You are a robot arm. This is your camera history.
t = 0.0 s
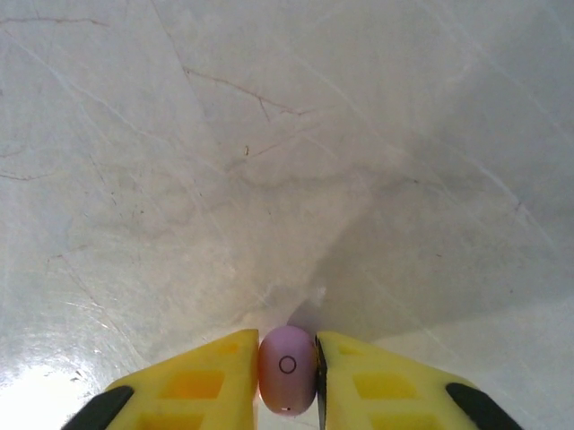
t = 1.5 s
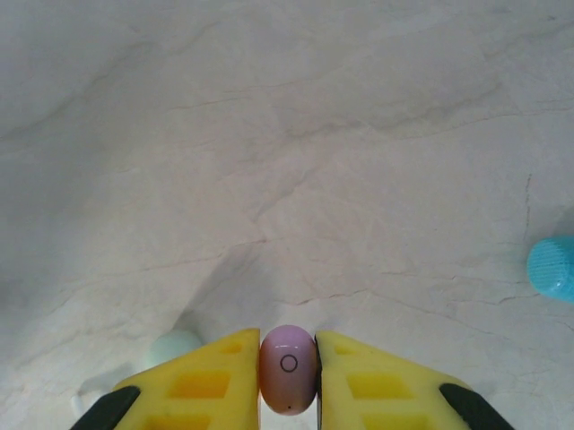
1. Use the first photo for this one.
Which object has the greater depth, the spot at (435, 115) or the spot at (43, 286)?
spot at (43, 286)
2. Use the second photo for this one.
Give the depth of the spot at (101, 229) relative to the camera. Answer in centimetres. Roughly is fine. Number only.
28
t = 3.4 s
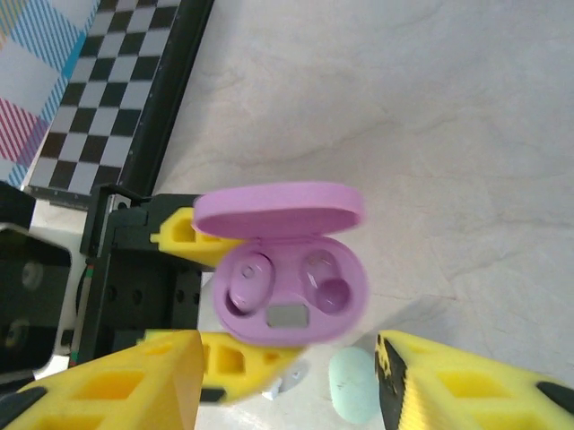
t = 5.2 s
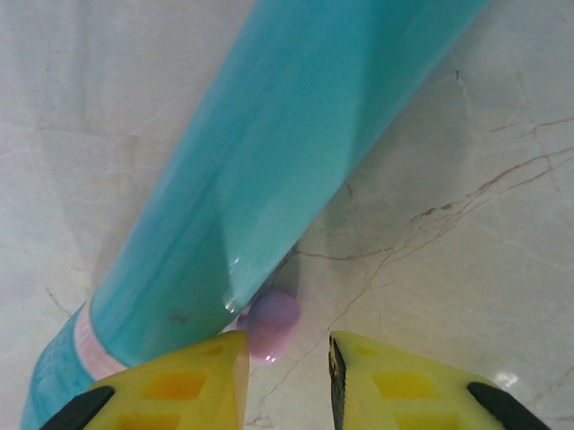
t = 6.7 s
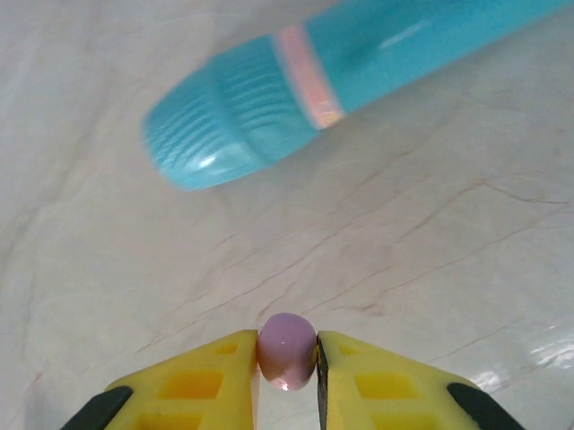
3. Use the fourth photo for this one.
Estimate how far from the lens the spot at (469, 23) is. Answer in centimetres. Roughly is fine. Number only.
7
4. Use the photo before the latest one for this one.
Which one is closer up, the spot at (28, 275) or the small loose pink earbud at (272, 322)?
small loose pink earbud at (272, 322)
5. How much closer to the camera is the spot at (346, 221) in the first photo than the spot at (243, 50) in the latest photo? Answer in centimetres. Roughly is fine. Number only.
4
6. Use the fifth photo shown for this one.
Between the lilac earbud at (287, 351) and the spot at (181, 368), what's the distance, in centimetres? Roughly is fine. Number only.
2
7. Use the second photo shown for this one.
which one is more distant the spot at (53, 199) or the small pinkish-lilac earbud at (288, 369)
spot at (53, 199)
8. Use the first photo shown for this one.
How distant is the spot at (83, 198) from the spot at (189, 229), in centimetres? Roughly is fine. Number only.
3
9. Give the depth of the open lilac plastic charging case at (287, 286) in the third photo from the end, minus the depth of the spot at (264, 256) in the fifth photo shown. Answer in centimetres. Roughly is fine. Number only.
-3
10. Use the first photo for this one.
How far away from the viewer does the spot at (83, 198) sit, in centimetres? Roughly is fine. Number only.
9
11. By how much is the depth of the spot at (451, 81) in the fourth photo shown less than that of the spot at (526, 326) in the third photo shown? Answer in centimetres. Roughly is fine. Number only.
21
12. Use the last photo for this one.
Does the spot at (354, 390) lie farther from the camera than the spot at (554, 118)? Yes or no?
no
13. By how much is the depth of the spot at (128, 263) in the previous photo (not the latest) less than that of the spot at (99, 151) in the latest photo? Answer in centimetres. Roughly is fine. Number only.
12
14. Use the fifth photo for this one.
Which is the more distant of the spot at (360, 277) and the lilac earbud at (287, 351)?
spot at (360, 277)
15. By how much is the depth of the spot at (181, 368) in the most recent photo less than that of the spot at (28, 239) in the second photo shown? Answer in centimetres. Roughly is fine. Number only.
22
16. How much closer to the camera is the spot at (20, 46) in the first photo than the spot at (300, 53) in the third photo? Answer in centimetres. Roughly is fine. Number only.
35
